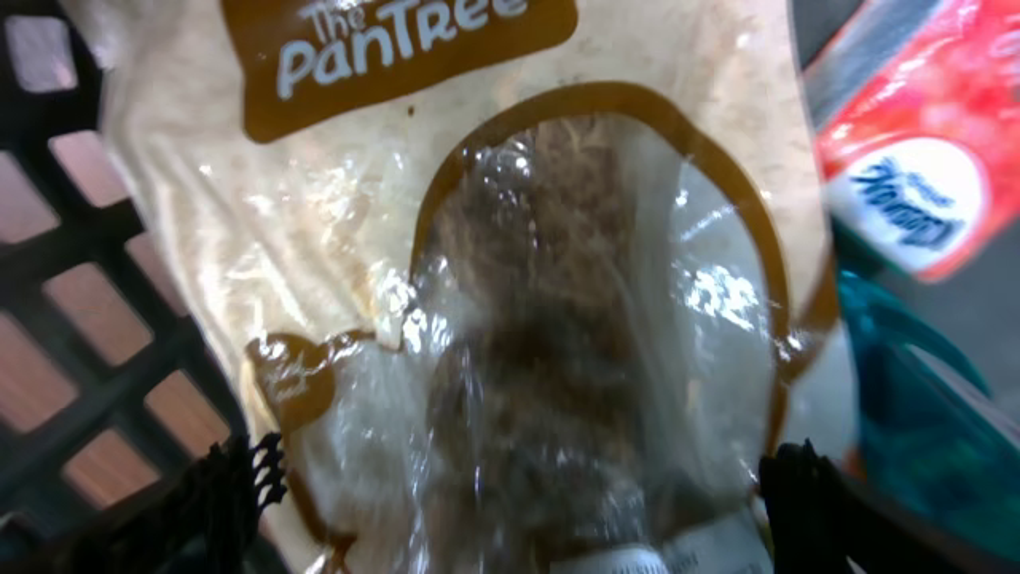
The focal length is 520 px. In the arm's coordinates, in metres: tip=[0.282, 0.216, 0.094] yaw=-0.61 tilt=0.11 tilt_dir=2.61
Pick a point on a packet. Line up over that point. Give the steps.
Packet: pixel (550, 238)
Spot straight below the gripper: (517, 398)
Offset right in the image ~ 0.005 m
Offset up in the image ~ 0.034 m
Image right, in the arm's axes = (cos(yaw), sin(yaw)) = (cos(-0.61), sin(-0.61)) = (0.820, -0.573)
Image up, in the arm's axes = (-sin(yaw), cos(yaw)) = (0.573, 0.820)
Move = offset right * image right + offset up * image up = 0.005 * (0.820, -0.573) + 0.034 * (0.573, 0.820) = (0.024, 0.025) m
New position = tip + move = (0.282, 0.216) + (0.024, 0.025) = (0.306, 0.241) m
Distance to move = sqrt(0.024**2 + 0.025**2) = 0.035 m
Lined up to begin with (within 0.02 m)? 0.035 >= 0.02, so no
